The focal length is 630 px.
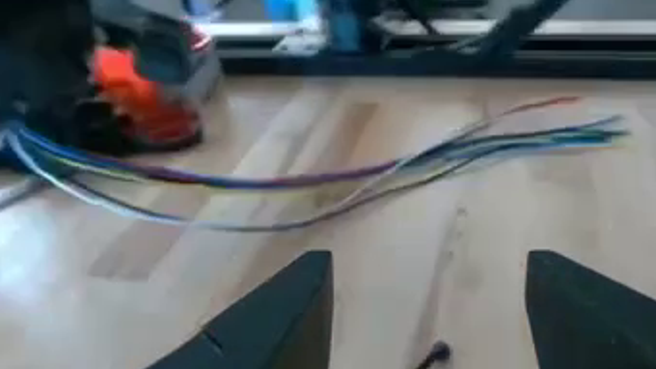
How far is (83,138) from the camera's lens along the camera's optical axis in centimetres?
52.1

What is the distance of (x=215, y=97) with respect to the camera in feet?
2.057

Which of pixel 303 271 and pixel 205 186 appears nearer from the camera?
pixel 303 271

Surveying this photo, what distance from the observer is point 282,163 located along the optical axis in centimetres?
49.6

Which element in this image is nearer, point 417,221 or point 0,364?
point 0,364

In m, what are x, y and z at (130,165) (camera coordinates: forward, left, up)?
(0.513, 0.158, 0.016)

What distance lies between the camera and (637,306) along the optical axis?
0.079 metres

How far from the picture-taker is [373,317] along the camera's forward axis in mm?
335

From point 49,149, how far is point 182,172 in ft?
0.383

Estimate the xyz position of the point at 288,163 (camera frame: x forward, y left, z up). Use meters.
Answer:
(0.494, 0.030, 0.017)

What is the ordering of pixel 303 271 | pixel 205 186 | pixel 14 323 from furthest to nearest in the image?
pixel 205 186, pixel 14 323, pixel 303 271

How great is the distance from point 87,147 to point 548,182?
14.39 inches

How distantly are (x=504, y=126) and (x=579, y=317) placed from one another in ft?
1.459

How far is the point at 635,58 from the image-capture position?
55.5cm

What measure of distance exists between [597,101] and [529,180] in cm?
15.3

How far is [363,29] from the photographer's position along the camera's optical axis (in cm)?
61.6

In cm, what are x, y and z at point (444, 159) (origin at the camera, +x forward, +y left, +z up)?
(47.3, -9.0, 1.9)

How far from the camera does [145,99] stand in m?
0.589

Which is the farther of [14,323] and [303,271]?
[14,323]

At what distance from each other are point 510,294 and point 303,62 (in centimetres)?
38.1

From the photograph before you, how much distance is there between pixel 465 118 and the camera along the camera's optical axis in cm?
52.9

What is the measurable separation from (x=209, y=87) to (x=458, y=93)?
0.243 meters

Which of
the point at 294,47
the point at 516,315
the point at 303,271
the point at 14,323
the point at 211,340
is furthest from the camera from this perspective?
the point at 294,47
